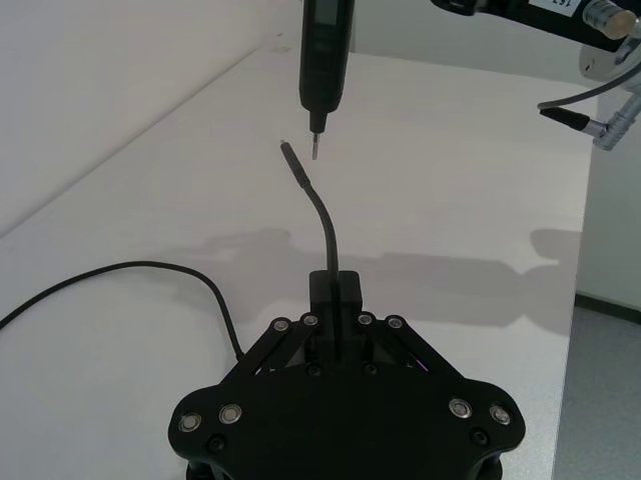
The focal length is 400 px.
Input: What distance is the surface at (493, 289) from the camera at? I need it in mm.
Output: About 316 mm.
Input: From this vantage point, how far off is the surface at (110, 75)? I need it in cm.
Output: About 45.1 cm from the camera.
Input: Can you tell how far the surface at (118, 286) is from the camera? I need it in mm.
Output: 333 mm.
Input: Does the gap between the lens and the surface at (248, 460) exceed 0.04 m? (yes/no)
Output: yes
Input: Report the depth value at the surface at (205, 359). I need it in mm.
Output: About 282 mm from the camera.
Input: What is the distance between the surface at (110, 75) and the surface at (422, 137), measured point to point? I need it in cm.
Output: It's about 37.3 cm.
